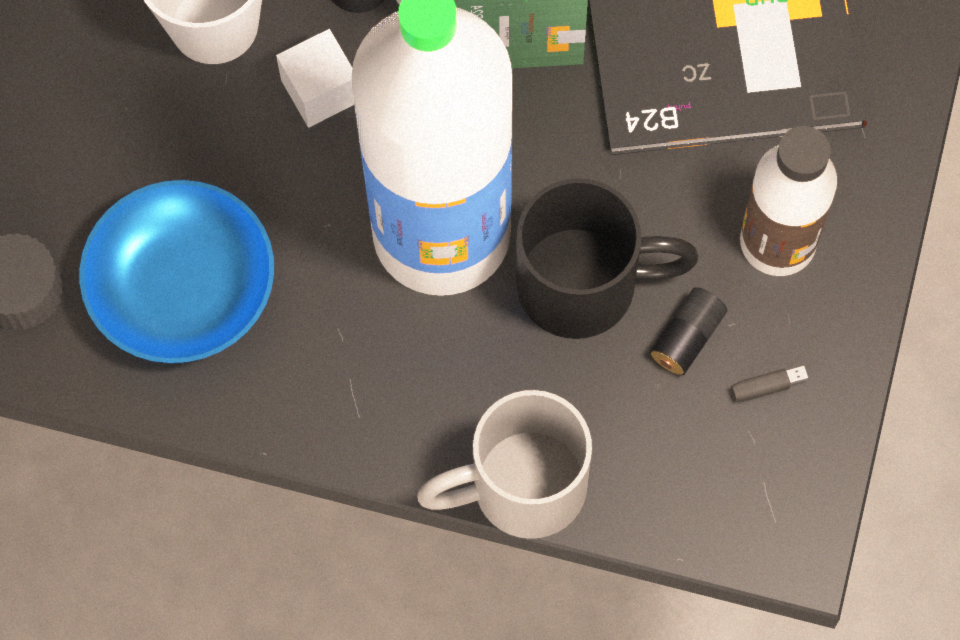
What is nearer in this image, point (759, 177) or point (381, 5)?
point (759, 177)

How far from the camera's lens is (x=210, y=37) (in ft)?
5.153

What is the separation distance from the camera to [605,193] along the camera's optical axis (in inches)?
59.60

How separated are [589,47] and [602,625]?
75.9cm

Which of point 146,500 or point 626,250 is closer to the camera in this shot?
point 626,250

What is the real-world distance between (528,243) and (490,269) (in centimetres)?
3.0

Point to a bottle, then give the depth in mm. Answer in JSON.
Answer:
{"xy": [436, 145], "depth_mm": 1352}

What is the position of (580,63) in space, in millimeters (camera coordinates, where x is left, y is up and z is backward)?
(-65, 167, -1623)

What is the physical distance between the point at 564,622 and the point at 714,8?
780 mm

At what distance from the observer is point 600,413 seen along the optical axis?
1.547 metres

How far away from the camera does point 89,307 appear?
1.545m

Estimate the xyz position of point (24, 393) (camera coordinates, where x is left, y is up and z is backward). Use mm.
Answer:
(284, -46, -1555)

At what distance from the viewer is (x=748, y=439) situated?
1.540 meters

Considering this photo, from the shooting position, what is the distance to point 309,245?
158.5 cm

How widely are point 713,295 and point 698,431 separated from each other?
0.277 feet

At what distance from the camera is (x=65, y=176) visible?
5.257 ft

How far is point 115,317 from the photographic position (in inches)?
61.32

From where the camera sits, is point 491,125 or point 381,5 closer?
point 491,125
